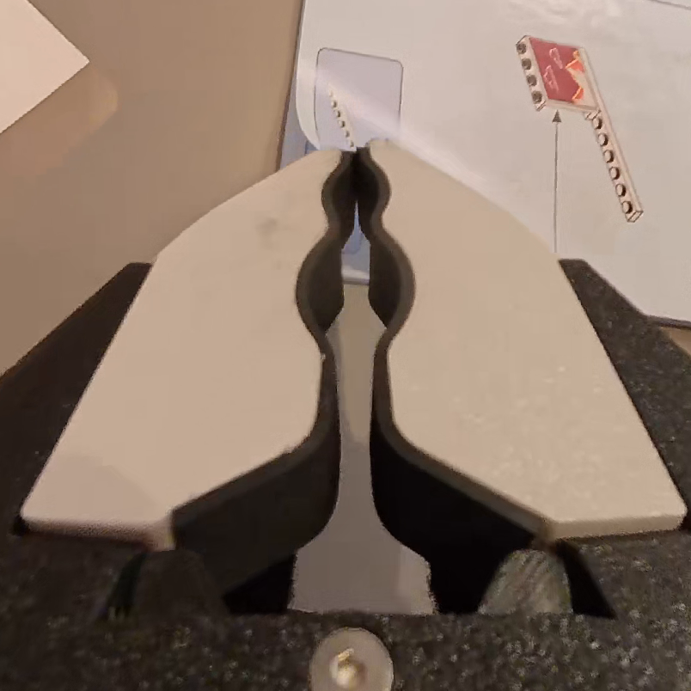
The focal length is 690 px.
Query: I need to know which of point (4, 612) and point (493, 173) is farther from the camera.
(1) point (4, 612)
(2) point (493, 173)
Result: 2
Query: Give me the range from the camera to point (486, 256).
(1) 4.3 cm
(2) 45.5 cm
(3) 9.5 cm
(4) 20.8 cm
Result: 3
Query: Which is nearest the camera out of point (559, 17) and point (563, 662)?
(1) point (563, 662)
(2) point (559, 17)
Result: 1
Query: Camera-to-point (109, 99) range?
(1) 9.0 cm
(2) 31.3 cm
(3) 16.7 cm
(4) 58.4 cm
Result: 3
